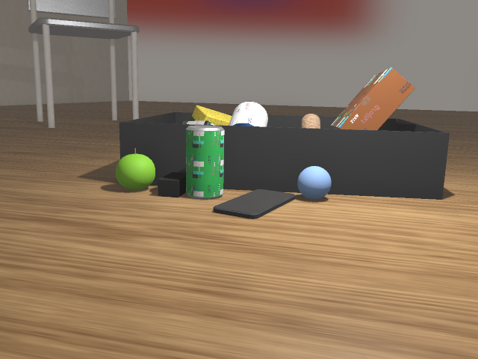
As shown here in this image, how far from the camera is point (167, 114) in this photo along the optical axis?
3.856ft

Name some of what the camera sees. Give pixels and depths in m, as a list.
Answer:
- box (375,102): 0.938 m
- phone (254,203): 0.728 m

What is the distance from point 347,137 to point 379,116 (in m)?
0.163

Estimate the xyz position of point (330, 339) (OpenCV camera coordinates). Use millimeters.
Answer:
(71, 123, 353)

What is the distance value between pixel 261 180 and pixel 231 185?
5.6 centimetres

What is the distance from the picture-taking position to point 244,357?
0.326m

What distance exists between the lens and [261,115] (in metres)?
0.897

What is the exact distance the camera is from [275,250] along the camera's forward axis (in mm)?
542

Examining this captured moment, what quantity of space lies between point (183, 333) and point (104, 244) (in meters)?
0.234

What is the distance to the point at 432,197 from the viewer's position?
82.1 cm

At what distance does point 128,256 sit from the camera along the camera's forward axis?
51.3cm

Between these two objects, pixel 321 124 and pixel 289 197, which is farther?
pixel 321 124

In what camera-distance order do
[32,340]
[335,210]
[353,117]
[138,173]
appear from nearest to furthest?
[32,340], [335,210], [138,173], [353,117]

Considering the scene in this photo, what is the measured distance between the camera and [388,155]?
32.15 inches

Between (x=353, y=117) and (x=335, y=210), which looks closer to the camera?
(x=335, y=210)

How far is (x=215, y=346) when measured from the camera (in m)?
0.339

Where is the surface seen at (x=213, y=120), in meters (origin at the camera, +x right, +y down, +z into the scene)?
(-0.055, -0.129, 1.005)

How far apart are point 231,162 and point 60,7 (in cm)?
186.9
